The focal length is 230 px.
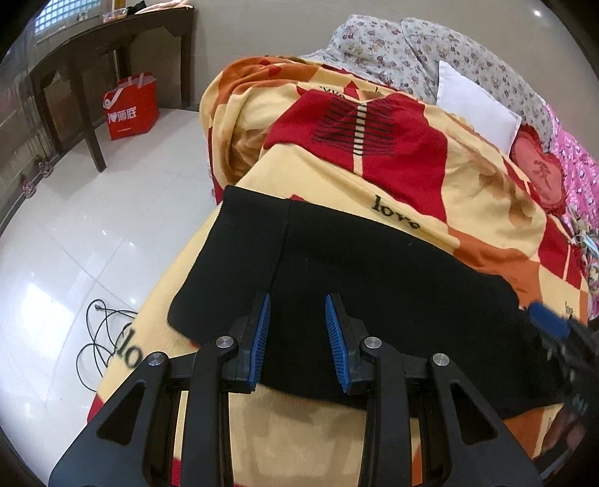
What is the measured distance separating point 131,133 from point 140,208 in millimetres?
707

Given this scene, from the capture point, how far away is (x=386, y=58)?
1.917 feet

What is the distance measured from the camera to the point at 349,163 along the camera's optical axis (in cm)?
25.2

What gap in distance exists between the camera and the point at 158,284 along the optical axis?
14.8cm

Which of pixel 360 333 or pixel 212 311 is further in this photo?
pixel 212 311

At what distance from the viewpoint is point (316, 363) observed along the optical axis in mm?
120

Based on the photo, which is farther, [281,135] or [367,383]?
[281,135]

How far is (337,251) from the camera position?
5.83 inches

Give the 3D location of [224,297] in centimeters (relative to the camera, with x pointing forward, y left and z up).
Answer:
(12.8, 4.2, -3.1)

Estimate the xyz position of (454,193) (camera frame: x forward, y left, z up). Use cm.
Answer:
(25.4, -21.4, 6.9)

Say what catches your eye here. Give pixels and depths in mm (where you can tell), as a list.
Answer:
- white pillow [476, 105]
- coiled black cable [101, 330]
- red shopping bag [131, 109]: 905 mm
- dark wooden table [94, 56]

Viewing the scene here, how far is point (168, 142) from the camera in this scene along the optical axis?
1041 mm

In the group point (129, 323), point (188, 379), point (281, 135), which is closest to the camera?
point (188, 379)

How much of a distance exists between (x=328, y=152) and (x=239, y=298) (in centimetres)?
20.3

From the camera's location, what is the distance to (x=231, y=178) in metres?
0.413

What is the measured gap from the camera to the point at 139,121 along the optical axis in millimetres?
998

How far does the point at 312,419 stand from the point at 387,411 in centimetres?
9.4

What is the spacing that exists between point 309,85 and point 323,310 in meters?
0.391
